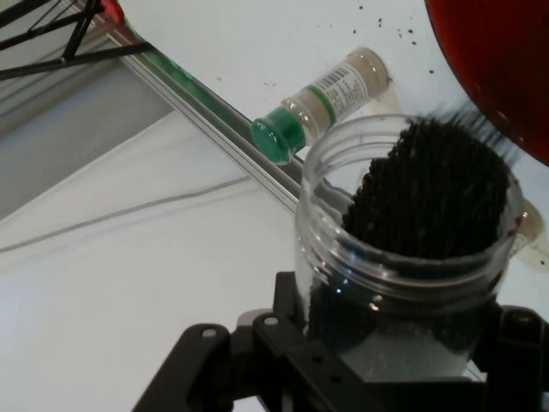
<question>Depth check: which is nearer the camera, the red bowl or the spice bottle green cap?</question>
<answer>The red bowl is nearer.</answer>
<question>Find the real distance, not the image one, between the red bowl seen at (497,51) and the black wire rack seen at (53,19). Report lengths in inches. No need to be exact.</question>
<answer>I'd say 43in.</answer>
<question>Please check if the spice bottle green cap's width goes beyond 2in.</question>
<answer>No.</answer>
